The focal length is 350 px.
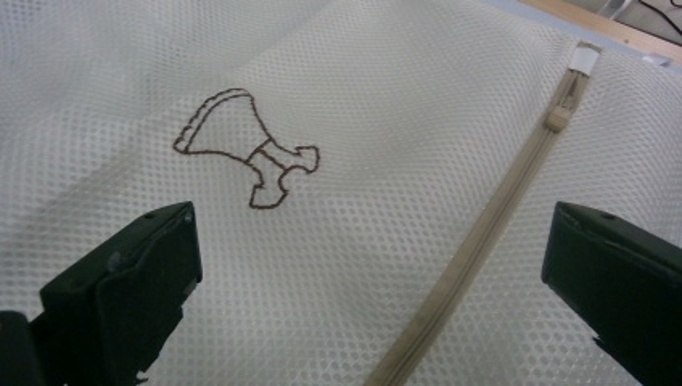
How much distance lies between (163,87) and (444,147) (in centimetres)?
15.5

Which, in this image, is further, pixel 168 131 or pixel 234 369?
pixel 168 131

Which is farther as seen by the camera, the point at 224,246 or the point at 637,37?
the point at 637,37

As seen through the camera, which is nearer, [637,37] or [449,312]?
[449,312]

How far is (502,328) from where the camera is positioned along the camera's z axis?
138mm

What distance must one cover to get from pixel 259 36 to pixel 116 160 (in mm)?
121

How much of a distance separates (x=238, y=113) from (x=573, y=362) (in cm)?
18.3

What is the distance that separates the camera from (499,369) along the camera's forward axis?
130 millimetres

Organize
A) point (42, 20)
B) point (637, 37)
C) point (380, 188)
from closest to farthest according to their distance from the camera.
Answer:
1. point (380, 188)
2. point (42, 20)
3. point (637, 37)

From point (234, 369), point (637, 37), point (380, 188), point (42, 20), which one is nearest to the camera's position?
point (234, 369)

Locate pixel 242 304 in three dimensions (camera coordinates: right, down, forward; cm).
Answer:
(-4.1, 4.7, 14.6)

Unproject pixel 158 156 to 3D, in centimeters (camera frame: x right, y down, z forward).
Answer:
(-9.0, -1.8, 17.3)

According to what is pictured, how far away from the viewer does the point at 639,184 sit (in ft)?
0.574

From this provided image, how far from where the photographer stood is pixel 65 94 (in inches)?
7.30

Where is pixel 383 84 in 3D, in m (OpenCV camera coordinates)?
(0.026, -0.065, 0.209)

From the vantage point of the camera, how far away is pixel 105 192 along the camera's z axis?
16.2cm

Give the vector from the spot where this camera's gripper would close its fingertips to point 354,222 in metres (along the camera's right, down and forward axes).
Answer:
(-0.002, 0.007, 0.044)

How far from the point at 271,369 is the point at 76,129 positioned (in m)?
0.149

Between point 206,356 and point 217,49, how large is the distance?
17.4 centimetres

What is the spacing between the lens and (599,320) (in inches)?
2.88

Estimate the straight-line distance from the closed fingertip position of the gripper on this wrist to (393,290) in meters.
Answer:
0.048

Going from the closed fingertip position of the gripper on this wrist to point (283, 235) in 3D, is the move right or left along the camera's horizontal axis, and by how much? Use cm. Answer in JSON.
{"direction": "left", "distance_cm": 3.4}

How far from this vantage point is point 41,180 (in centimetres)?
15.7

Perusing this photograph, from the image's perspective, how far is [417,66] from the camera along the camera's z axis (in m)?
0.217

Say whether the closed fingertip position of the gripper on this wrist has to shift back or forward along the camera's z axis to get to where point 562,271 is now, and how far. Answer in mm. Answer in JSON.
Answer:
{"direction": "back", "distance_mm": 30}

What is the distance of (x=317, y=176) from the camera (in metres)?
0.168

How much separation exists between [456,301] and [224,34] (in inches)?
8.25
